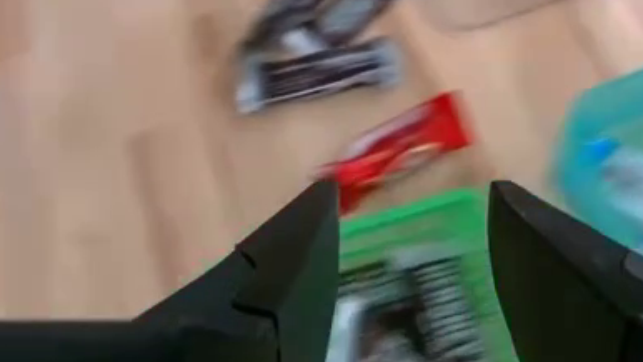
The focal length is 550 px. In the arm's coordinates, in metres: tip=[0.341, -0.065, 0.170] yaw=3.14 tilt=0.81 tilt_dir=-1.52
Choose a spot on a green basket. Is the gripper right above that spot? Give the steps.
Green basket: pixel (442, 221)
Spot straight below the gripper: (421, 304)
Offset right in the picture ≈ 0.010 m
Offset up in the picture ≈ 0.033 m
Picture right, in the arm's axes = (cos(yaw), sin(yaw)) = (cos(3.14), sin(3.14)) = (-1.000, 0.002)
Picture up, in the arm's axes = (-sin(yaw), cos(yaw)) = (-0.002, -1.000)
Move = offset right × picture right + offset up × picture up = 0.010 × (-1.000, 0.002) + 0.033 × (-0.002, -1.000) = (-0.010, -0.033) m
New position = tip + move = (0.341, -0.065) + (-0.010, -0.033) = (0.331, -0.098) m
Distance to move = √((-0.010)² + (-0.033)²) = 0.034 m
Lined up (within 0.02 m)? 0.034 ≥ 0.02, so no
